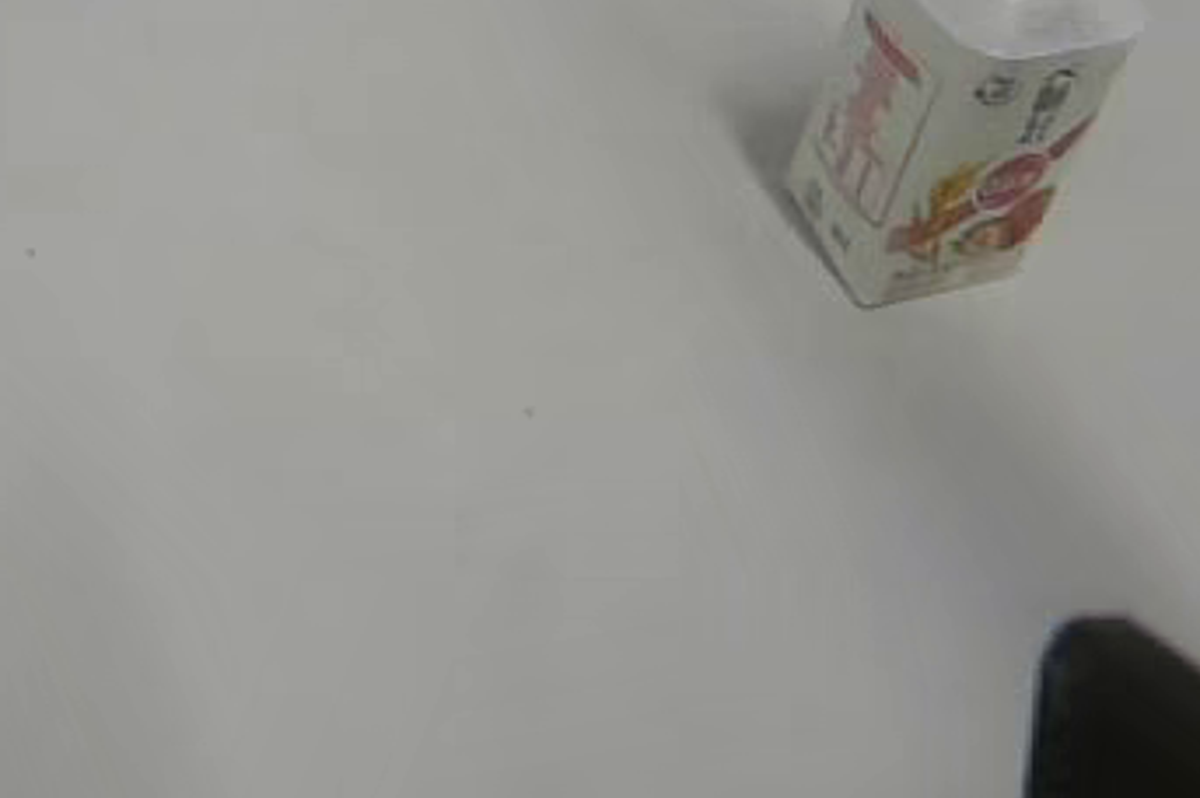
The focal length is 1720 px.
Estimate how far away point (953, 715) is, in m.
0.389
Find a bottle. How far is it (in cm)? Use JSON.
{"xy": [995, 22], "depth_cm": 40.3}
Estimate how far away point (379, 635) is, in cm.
38.9
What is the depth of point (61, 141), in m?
0.484
